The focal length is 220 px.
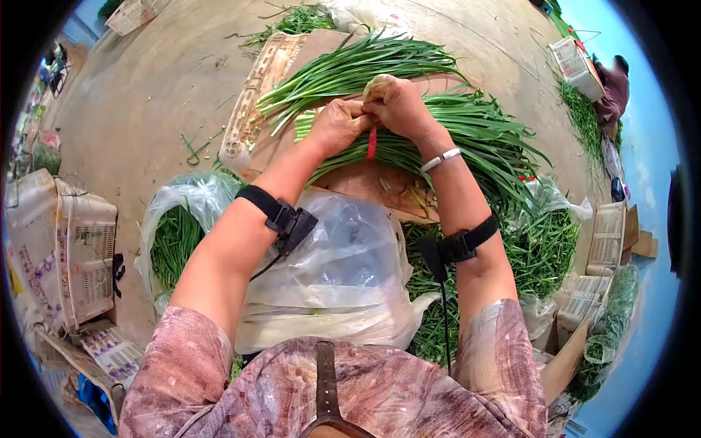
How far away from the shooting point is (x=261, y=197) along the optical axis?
0.255 m

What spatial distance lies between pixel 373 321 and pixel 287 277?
15.7 centimetres

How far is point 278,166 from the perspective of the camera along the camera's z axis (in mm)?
258

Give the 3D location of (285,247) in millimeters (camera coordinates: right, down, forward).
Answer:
(-81, 36, 299)

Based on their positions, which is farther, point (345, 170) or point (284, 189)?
point (345, 170)

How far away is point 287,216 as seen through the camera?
0.856 ft

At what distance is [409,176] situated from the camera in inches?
15.72

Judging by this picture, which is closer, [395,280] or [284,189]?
[284,189]

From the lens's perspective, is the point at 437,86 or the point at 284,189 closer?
the point at 284,189

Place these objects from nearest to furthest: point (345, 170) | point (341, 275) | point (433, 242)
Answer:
point (433, 242)
point (341, 275)
point (345, 170)

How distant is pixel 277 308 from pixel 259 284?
52 mm

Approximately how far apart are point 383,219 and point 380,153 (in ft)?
0.367

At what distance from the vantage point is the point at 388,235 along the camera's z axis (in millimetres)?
377

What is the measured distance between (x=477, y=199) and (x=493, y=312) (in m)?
0.136

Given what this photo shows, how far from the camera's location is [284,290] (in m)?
0.332

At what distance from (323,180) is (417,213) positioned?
18.5 cm

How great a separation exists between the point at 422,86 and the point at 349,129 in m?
0.271

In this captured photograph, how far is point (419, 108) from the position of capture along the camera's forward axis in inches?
9.65

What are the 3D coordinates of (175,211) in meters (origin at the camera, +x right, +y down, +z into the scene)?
(-0.621, -0.035, 0.651)

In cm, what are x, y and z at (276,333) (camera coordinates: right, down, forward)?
(-11.4, 18.7, 32.9)

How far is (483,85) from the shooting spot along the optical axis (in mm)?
824

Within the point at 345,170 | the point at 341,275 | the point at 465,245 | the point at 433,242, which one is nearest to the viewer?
the point at 465,245

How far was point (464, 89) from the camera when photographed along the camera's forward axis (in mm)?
412
